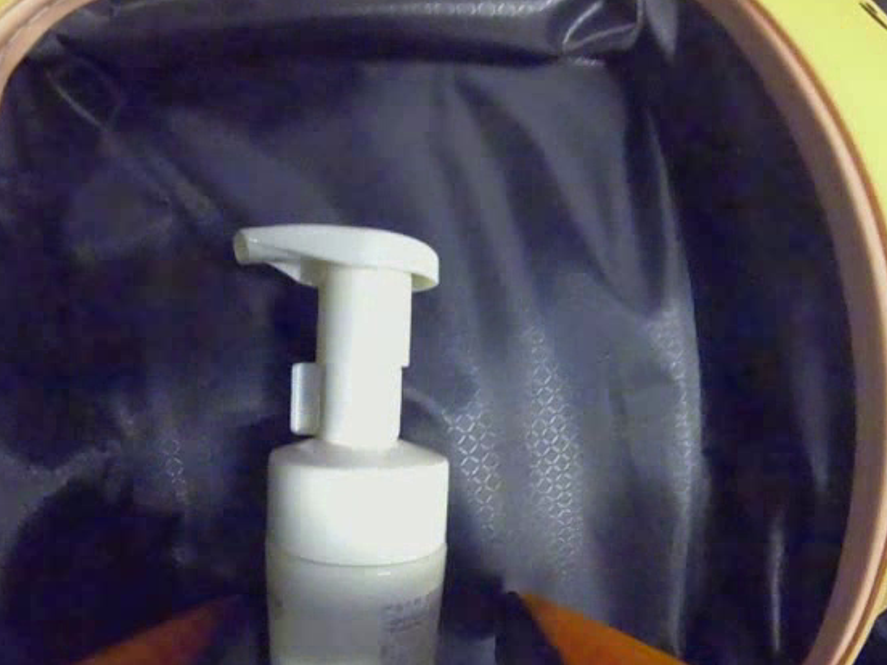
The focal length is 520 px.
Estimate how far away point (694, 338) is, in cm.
14.7
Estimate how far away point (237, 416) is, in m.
0.14
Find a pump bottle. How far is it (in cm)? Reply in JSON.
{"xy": [355, 554], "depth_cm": 10.1}
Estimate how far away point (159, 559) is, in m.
0.13
